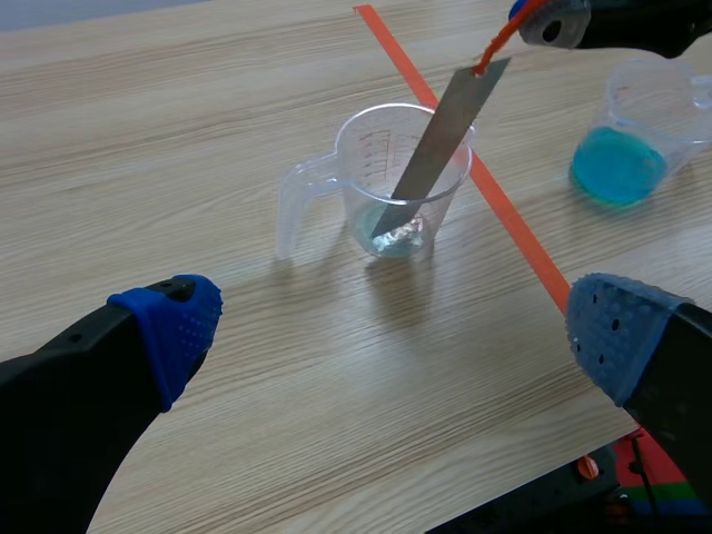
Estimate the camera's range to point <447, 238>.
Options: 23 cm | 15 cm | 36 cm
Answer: 36 cm
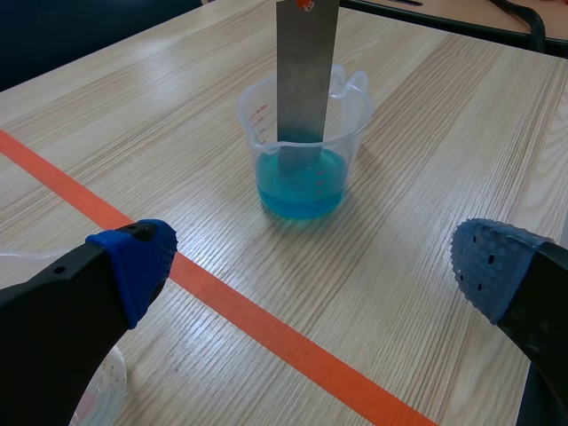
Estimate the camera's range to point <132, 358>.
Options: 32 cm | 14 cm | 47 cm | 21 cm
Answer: 21 cm
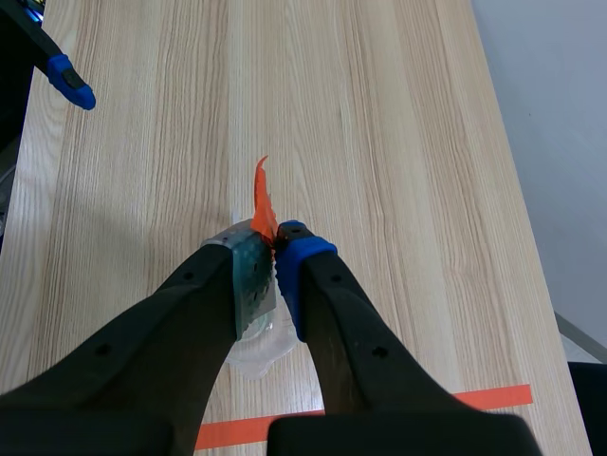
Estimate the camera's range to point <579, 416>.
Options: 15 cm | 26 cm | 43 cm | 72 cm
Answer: 43 cm
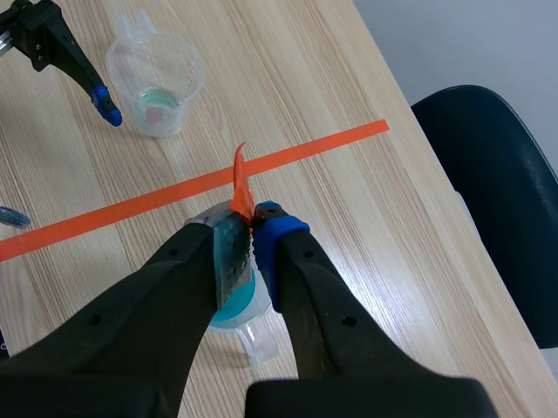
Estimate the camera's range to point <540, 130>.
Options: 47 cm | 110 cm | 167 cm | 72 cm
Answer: 110 cm
